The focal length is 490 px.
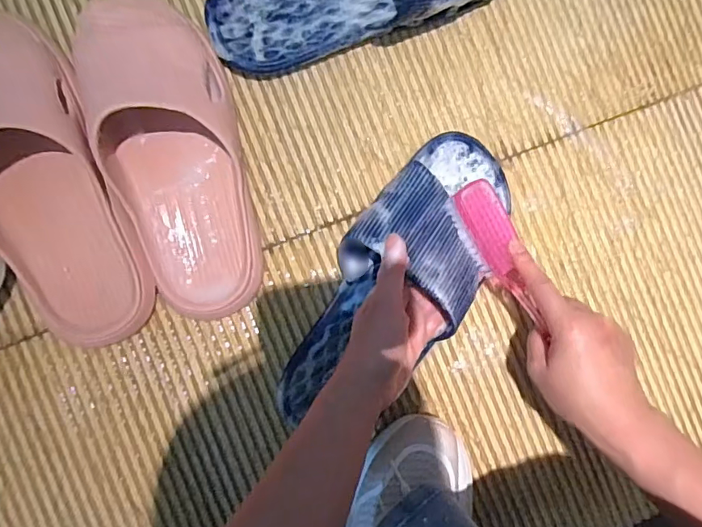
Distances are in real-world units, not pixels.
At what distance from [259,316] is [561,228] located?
0.277 meters

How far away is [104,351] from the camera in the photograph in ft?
1.356

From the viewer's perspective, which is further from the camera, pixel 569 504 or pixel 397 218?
pixel 569 504

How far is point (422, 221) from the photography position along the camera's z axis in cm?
37.3

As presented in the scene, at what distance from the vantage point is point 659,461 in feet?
0.974

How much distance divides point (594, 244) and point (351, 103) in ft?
0.832

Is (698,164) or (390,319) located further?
(698,164)

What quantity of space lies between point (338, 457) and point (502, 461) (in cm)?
17.9

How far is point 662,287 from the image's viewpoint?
421 mm

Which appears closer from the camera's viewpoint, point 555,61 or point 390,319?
point 390,319

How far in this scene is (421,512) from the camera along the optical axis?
30.7 cm

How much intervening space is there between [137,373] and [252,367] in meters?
0.090

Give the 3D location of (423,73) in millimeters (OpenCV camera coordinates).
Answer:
(66, -170, 432)

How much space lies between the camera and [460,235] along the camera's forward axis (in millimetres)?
387

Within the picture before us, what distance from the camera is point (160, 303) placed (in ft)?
1.361

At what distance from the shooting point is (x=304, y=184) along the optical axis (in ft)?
1.398

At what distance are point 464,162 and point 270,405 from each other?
0.867 feet

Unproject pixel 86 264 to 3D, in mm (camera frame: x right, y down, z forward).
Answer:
(-205, 1, 407)

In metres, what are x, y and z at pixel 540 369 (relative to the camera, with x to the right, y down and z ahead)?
(0.143, 0.080, 0.351)

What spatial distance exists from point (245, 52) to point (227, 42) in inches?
0.60

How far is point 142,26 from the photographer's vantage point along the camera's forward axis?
0.408 metres
